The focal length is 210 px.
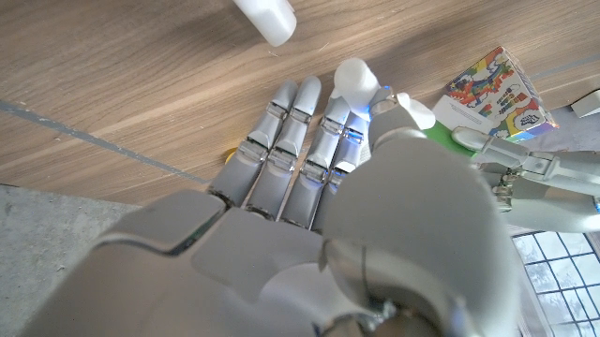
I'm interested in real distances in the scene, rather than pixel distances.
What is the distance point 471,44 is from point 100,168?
636mm

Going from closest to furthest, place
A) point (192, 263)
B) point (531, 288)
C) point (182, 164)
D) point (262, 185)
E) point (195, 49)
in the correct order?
point (192, 263) < point (262, 185) < point (195, 49) < point (182, 164) < point (531, 288)

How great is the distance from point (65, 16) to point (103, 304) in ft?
0.794

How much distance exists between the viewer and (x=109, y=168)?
38.2 centimetres

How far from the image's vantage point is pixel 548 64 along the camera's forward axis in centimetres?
39.9

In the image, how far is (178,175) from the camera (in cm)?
47.1

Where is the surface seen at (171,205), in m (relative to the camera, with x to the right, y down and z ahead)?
(-0.042, 0.009, 0.066)

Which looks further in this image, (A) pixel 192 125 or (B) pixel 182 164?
(B) pixel 182 164

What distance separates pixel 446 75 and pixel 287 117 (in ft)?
1.218

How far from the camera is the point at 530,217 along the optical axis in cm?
21.2

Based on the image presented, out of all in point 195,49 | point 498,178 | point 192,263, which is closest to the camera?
point 192,263

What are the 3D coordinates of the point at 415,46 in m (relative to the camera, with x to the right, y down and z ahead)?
(0.152, -0.161, 0.280)

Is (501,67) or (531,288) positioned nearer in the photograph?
(501,67)

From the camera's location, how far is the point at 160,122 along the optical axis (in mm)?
304

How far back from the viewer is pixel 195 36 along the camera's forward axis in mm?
204

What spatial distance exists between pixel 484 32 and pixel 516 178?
0.190 m

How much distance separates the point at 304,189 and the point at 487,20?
34.6cm

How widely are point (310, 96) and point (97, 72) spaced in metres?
0.241

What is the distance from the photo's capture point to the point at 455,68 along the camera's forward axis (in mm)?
345

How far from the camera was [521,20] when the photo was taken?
28.2cm

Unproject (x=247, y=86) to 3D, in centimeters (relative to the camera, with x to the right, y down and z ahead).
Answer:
(-7.5, -11.0, 27.8)

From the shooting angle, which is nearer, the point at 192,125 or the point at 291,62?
the point at 291,62

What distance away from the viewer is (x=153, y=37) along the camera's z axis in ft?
0.646
